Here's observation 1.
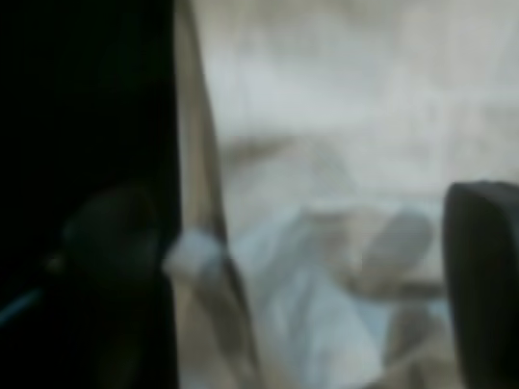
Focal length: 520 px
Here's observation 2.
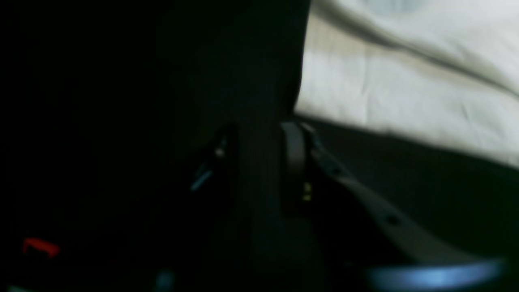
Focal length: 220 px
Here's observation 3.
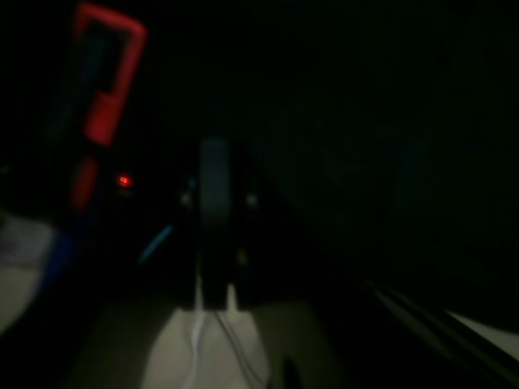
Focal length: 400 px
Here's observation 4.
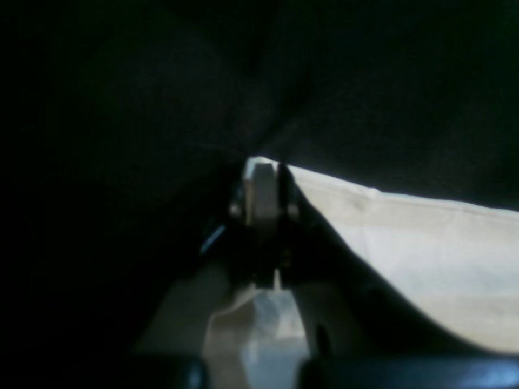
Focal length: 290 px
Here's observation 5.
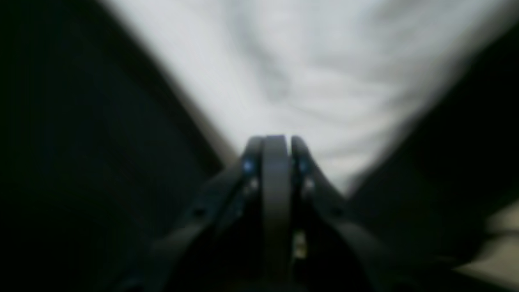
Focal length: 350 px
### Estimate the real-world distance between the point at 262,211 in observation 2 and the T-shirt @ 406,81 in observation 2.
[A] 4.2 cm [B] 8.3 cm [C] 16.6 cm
C

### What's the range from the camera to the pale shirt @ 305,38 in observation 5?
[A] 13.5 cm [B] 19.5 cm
B

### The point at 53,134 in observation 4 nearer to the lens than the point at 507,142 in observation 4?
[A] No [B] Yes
B

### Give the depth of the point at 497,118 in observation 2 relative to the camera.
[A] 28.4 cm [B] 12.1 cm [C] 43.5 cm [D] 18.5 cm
D

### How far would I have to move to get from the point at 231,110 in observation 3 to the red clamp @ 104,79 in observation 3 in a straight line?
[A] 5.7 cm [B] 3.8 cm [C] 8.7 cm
A

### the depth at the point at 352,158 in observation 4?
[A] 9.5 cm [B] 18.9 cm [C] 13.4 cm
C

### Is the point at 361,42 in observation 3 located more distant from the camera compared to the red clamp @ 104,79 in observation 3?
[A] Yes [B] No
A

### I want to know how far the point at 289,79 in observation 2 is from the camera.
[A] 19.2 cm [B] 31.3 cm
A

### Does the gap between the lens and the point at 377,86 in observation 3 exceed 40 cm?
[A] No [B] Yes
A

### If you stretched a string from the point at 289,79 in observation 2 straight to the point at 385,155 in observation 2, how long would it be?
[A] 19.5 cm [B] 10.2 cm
B

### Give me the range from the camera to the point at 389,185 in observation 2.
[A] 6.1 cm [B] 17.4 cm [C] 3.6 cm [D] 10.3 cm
B

